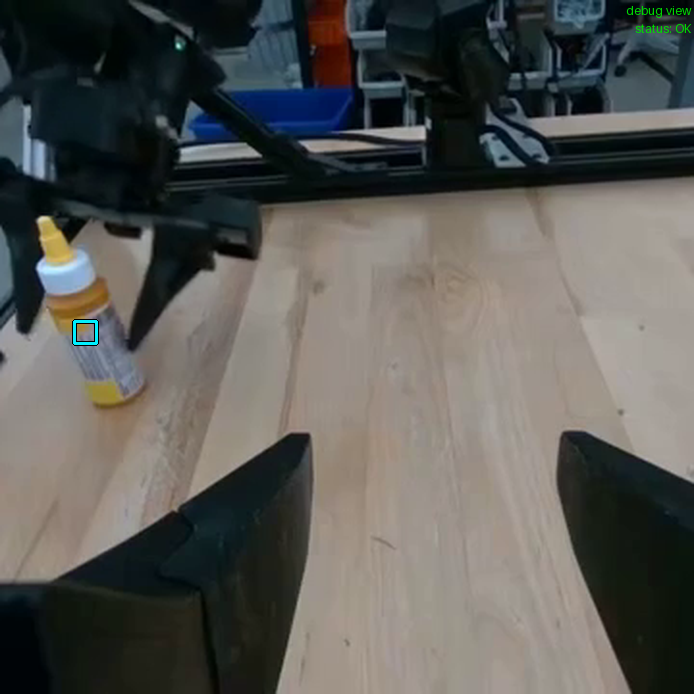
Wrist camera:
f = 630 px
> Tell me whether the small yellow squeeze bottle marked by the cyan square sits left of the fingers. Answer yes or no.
Yes
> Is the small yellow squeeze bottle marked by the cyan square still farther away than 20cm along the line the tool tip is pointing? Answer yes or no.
Yes
